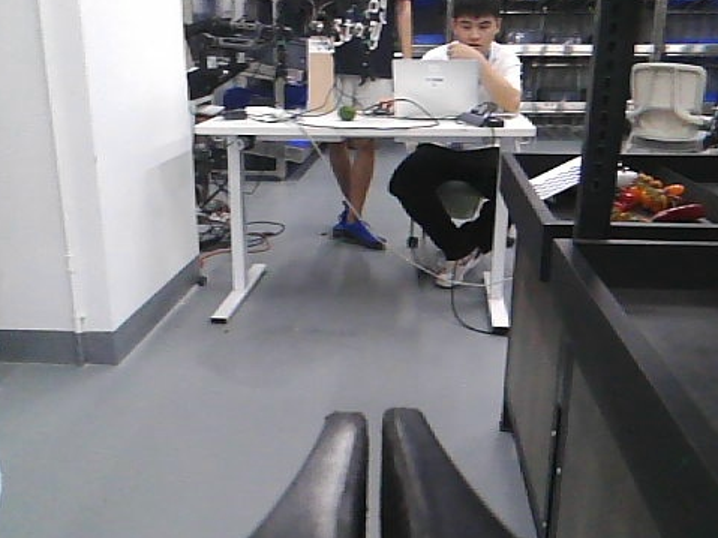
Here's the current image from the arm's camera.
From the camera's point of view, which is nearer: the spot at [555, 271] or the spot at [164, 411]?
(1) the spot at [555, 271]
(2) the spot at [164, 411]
1
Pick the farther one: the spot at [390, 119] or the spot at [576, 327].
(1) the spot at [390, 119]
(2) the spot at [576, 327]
1
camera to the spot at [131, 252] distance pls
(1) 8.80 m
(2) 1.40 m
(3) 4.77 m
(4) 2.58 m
4
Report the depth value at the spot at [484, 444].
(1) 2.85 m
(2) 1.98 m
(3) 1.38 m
2
